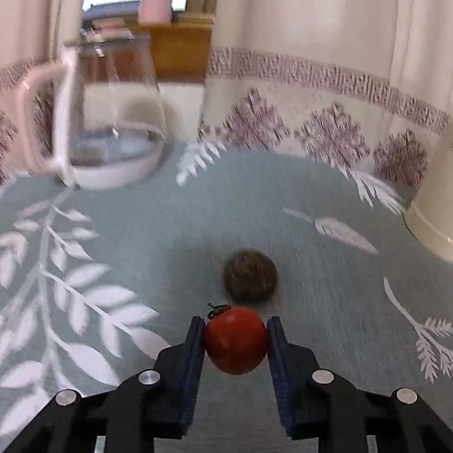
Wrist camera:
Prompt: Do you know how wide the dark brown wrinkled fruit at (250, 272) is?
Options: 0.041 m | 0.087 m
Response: 0.041 m

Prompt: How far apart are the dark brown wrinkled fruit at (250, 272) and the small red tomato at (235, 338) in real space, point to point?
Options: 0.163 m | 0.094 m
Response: 0.094 m

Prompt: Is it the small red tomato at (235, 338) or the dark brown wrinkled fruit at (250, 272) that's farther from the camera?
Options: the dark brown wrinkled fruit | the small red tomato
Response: the dark brown wrinkled fruit

